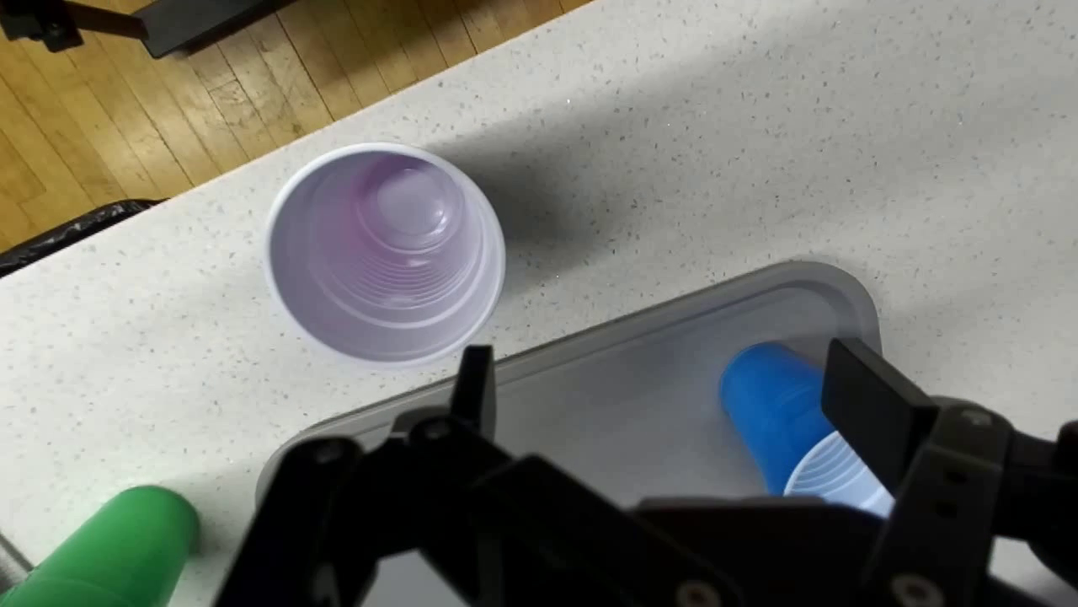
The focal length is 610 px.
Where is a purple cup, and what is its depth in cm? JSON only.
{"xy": [383, 241], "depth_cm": 35.2}
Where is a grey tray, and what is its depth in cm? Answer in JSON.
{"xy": [608, 394], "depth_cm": 40.7}
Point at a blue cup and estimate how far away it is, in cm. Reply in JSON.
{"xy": [769, 384], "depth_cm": 36.3}
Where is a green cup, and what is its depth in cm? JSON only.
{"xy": [114, 567], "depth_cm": 32.4}
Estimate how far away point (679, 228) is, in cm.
37.6
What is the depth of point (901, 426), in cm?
12.6
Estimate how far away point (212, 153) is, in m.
1.151
